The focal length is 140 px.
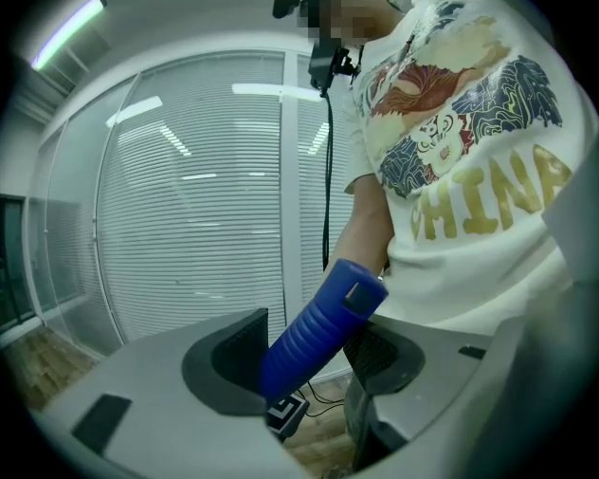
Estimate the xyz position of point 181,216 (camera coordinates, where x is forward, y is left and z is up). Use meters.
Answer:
(0.580, 0.571, 0.110)

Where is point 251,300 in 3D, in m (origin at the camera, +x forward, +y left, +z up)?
(0.678, 0.244, -0.308)

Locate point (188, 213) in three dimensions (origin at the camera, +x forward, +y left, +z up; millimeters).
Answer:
(587, 535, 123)

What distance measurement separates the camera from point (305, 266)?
72.6cm

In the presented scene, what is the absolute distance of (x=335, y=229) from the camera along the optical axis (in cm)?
74.7

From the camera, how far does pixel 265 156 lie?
0.644 metres

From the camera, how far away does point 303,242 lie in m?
0.716

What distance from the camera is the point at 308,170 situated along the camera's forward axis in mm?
694

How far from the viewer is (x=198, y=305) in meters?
0.620

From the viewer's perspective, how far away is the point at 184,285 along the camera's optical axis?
599 mm

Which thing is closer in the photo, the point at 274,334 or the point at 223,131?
the point at 223,131

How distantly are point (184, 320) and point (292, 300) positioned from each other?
0.618 meters

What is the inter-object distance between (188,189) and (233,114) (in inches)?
18.28

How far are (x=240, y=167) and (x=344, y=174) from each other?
0.549m

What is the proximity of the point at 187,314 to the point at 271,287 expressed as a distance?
1.634 feet

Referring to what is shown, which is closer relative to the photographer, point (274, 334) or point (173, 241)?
point (173, 241)

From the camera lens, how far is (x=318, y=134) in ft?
2.263

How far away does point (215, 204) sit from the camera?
614 millimetres

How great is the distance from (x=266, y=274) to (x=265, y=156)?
588mm

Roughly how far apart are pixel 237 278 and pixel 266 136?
2.402 feet
